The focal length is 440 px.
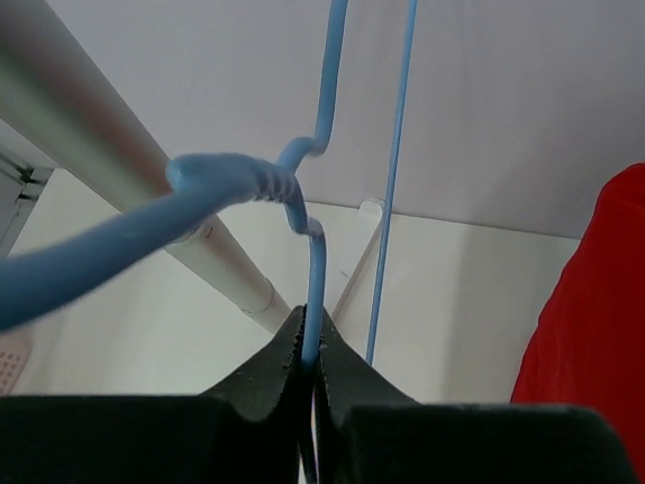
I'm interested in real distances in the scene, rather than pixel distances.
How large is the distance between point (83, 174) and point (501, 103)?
317mm

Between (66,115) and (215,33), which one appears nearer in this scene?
(66,115)

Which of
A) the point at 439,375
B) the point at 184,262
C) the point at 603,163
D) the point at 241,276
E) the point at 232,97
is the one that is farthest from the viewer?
the point at 439,375

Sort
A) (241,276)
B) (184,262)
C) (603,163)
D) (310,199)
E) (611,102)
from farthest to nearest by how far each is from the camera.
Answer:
(310,199) > (603,163) > (611,102) > (241,276) > (184,262)

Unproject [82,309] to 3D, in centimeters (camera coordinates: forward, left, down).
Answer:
(57.6, 31.9, 9.0)

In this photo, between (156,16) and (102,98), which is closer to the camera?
(102,98)

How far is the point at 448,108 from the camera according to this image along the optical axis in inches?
13.93

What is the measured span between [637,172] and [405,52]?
16.5 centimetres

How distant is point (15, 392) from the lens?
545 mm

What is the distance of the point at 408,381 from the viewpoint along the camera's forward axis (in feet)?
1.490

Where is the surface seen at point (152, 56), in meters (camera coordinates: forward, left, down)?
(0.390, 0.151, -0.165)

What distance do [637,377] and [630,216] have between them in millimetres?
84

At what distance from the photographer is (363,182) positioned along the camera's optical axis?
491 millimetres

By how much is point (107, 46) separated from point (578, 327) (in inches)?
16.98

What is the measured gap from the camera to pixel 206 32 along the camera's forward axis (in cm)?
34.6

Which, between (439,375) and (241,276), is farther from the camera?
(439,375)

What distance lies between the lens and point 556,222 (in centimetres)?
46.3

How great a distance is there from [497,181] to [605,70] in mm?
150

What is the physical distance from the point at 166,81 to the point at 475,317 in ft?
1.282

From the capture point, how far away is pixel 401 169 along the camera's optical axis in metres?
0.449

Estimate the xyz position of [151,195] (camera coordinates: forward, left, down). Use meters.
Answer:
(0.114, 0.044, -0.012)

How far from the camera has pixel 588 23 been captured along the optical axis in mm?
261

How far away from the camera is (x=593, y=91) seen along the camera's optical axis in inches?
11.95
